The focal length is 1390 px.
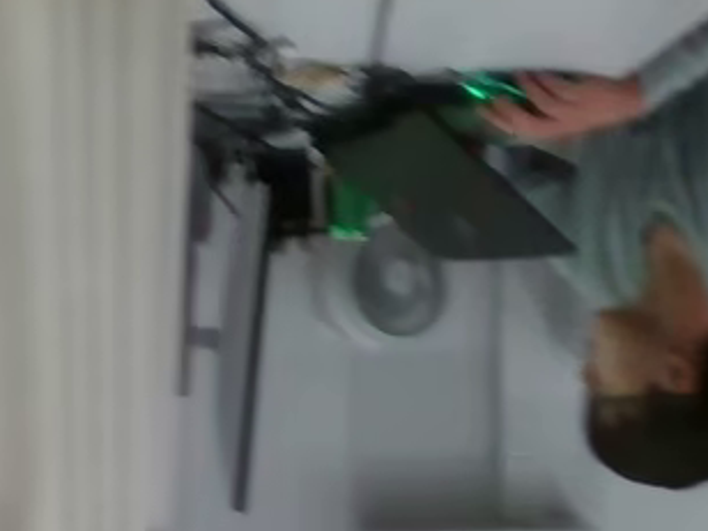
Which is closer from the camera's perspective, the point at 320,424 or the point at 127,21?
the point at 127,21

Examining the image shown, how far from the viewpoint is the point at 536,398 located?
3509 millimetres

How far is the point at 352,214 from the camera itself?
234.1cm

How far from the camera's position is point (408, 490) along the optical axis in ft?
11.400

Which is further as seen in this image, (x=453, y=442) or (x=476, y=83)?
(x=453, y=442)

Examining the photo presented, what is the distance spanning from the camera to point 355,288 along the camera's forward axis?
131.38 inches

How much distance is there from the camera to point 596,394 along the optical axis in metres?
2.128

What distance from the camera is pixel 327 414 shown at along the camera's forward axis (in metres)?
3.478

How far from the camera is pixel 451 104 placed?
1713mm

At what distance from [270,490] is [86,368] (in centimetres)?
275.8

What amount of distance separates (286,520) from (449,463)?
1.422 feet

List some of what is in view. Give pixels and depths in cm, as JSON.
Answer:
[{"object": "seated person", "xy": [706, 214], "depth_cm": 202.4}]

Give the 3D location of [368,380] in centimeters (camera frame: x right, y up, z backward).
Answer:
(3.8, -28.8, -348.8)

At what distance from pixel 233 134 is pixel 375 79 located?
45.2cm

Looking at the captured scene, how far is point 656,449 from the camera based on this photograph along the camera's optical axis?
206.4 cm

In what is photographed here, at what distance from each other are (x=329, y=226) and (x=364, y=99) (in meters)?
0.618

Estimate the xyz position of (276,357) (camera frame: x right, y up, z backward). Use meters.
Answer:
(-0.192, -0.230, -3.480)

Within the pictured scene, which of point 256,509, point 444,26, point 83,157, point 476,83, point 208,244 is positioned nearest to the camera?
point 83,157
